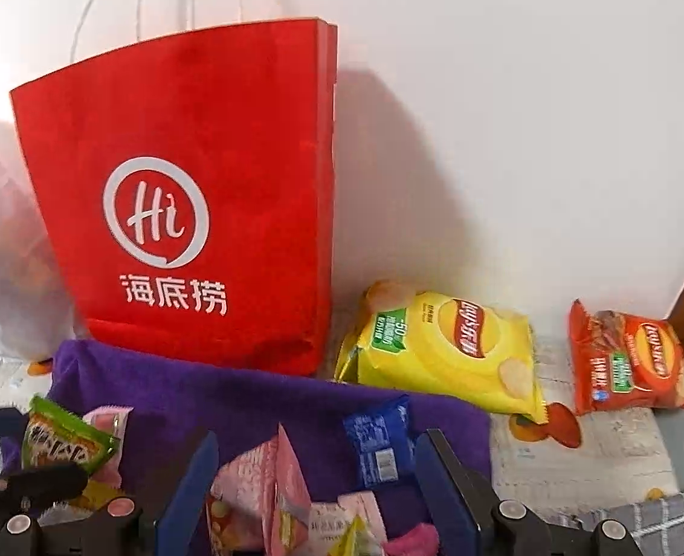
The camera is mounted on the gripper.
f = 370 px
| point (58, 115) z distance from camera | 18.0 centimetres |
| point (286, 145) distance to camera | 19.2 centimetres |
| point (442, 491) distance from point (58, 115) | 29.1 centimetres |
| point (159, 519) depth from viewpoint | 6.0 centimetres |
